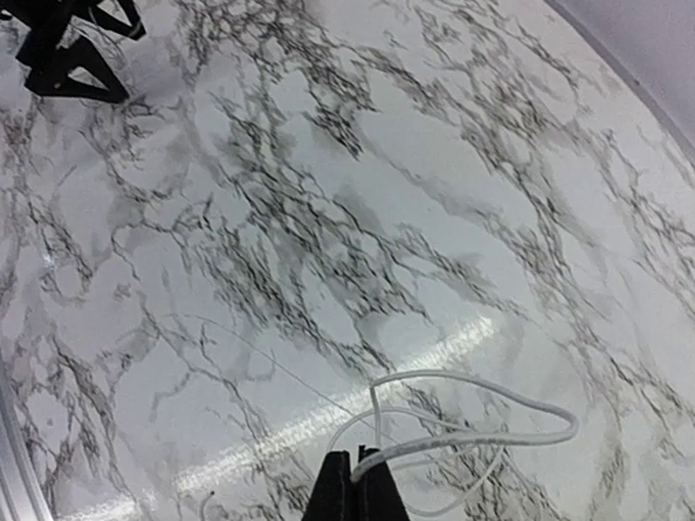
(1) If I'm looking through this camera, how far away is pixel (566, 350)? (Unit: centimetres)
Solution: 34.8 cm
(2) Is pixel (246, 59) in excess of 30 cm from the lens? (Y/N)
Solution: Y
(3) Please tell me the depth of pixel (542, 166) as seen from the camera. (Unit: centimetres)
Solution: 40.6 cm
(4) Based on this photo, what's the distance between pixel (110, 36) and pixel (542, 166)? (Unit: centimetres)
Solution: 51.5 cm
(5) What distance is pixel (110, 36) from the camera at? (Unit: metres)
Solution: 0.486 m
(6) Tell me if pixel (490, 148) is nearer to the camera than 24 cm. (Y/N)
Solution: N
